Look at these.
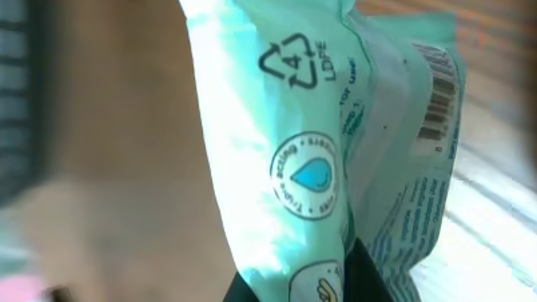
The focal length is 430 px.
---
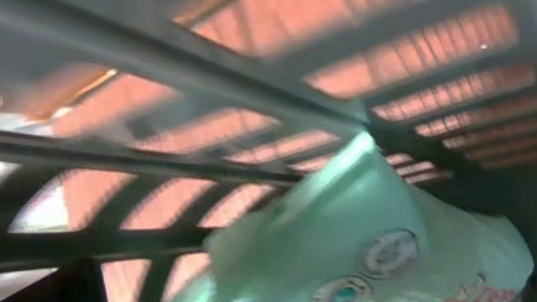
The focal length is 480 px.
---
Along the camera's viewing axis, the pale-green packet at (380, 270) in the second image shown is 10.4 centimetres out.
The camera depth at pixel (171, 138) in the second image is 7.9 centimetres.
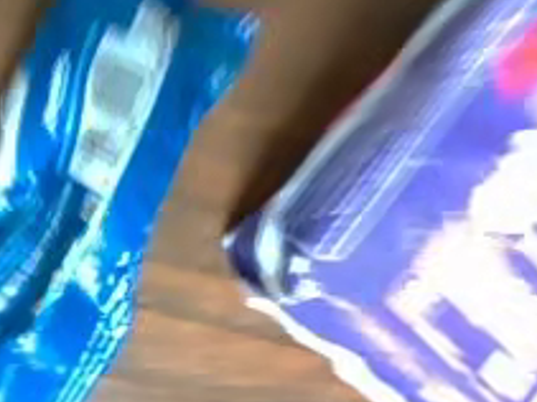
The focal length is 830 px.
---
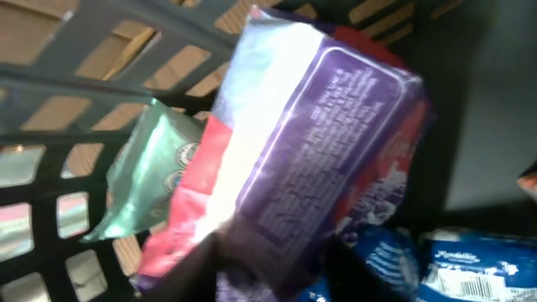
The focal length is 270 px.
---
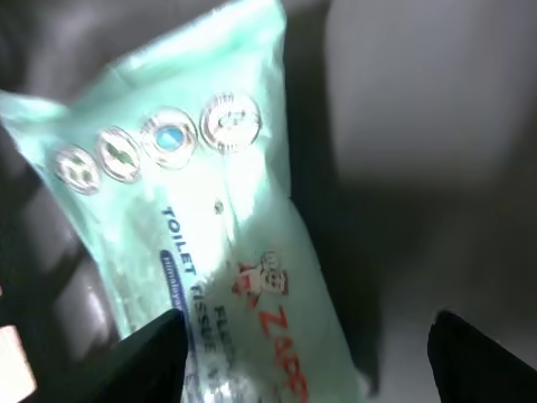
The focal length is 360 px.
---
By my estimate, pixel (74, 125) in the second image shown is 6.7 centimetres from the camera.
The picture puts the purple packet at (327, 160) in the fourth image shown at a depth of 6.9 centimetres.
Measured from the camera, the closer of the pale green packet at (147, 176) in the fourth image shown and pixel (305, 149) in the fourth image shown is pixel (305, 149) in the fourth image shown.
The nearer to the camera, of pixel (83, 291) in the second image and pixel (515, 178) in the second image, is pixel (83, 291) in the second image.
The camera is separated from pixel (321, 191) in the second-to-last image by 7.1 centimetres.
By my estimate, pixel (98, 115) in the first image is 39.8 centimetres from the camera.
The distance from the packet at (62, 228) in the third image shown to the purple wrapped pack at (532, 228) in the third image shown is 12.2 centimetres.
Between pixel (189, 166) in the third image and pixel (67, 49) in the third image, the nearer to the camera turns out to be pixel (67, 49) in the third image.
